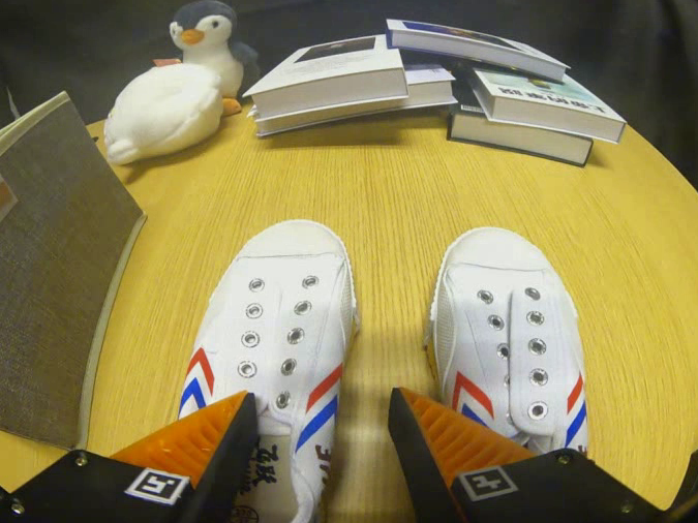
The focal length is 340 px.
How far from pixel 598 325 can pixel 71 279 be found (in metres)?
0.39

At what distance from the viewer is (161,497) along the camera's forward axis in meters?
0.05

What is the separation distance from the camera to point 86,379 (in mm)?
189

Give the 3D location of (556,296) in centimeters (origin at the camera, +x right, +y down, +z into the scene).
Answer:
(11.6, 2.1, 16.4)

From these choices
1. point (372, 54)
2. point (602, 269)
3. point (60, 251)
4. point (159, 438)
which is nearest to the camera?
point (159, 438)

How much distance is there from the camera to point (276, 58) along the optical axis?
0.59 metres

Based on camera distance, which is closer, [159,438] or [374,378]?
[159,438]

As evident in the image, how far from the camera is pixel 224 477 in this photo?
0.265ft

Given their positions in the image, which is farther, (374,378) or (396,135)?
(396,135)

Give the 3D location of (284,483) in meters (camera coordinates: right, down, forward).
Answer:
(-0.024, 0.104, 0.109)

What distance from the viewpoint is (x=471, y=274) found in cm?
18.1

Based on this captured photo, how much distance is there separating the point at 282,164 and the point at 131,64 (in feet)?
2.07

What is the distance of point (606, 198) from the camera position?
269 mm

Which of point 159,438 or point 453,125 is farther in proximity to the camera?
point 453,125

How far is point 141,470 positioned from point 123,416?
0.557ft

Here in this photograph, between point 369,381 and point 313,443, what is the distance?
0.07m

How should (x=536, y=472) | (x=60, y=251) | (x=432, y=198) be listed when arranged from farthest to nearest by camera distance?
(x=432, y=198) > (x=60, y=251) > (x=536, y=472)

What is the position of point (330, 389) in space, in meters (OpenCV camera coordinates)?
(-0.008, 0.066, 0.144)

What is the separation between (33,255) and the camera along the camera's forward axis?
15.5cm

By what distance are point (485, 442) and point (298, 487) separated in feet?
0.25

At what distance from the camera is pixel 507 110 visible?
294 millimetres

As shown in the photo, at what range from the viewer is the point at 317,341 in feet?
0.52

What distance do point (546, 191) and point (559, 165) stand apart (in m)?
0.06
